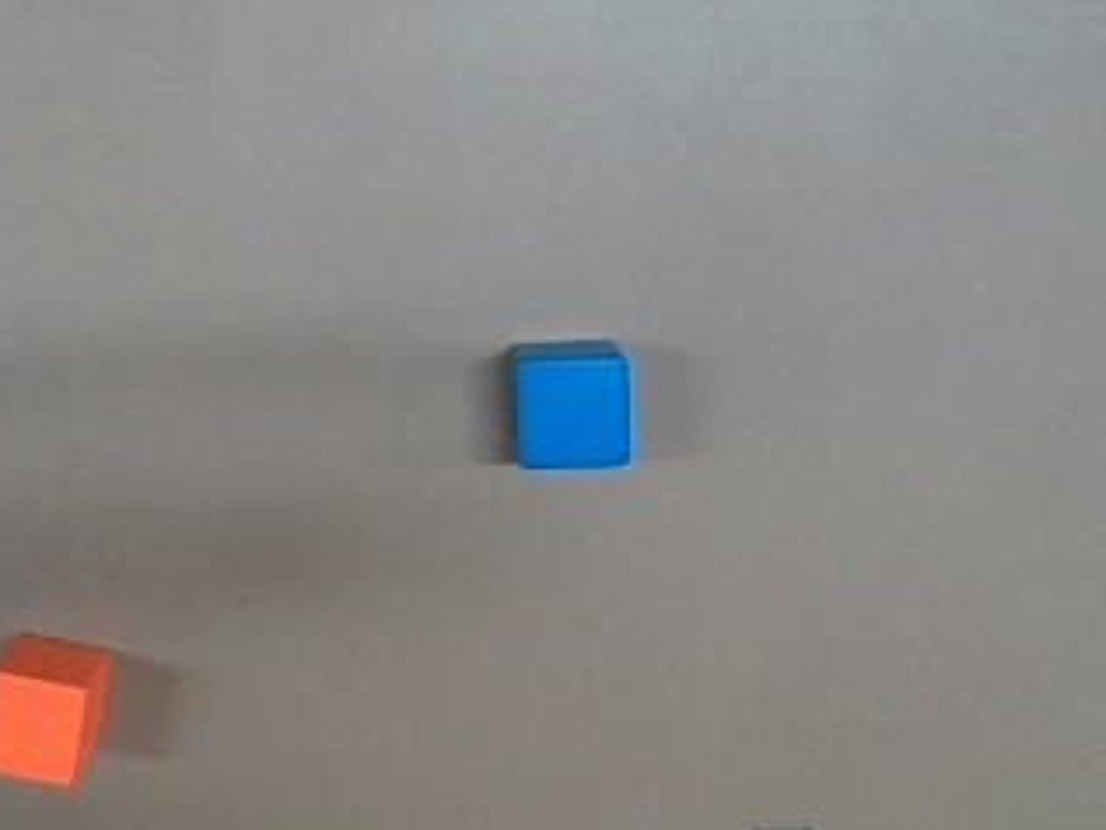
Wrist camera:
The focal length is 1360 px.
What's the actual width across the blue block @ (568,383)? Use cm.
4.9 centimetres.
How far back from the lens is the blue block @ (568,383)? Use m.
0.590 metres.
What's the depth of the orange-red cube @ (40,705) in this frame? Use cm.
62.2 centimetres.
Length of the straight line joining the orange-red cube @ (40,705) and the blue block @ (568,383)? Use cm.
28.4 centimetres.
